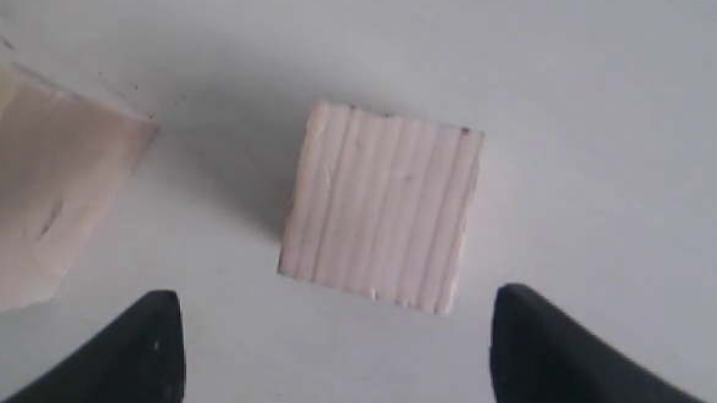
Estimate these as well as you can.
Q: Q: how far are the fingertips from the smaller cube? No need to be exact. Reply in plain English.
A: It measures 2 inches.
